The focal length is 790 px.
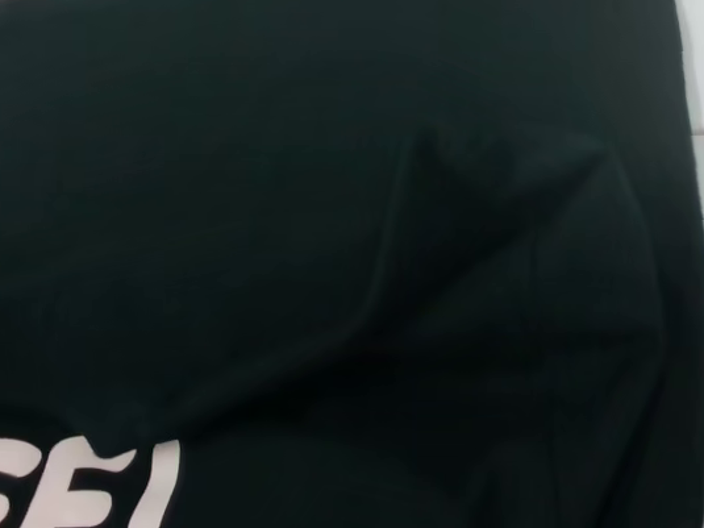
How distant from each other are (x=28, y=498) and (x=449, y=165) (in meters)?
0.20

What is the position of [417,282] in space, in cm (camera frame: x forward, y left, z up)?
(29.3, -2.4, -0.7)

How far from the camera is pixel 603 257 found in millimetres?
275

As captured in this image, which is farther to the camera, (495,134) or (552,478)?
(495,134)

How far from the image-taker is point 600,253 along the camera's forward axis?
0.28m

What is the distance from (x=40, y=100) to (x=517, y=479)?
1.166 feet

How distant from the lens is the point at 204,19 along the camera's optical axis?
0.47 m

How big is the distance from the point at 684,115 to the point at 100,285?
9.74 inches

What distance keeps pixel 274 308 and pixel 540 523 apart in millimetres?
128

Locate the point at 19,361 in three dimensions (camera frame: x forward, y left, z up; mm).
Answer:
(330, 138, -40)

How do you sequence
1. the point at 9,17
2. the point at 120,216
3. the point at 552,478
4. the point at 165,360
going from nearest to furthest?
the point at 552,478 → the point at 165,360 → the point at 120,216 → the point at 9,17

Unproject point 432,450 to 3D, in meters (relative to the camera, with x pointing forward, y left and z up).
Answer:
(0.254, -0.026, -0.060)

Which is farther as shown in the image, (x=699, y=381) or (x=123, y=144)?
(x=123, y=144)

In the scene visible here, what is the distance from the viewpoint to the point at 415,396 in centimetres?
27.0

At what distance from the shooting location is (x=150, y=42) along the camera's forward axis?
0.47 meters

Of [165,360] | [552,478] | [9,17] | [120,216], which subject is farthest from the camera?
[9,17]

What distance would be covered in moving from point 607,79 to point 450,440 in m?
0.17

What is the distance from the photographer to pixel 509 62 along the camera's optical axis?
365 mm

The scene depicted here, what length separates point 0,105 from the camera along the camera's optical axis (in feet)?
1.54

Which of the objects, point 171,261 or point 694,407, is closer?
point 694,407

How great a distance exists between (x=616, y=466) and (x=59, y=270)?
246 millimetres

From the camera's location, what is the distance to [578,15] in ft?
1.22

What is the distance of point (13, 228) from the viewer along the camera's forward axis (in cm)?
38.7
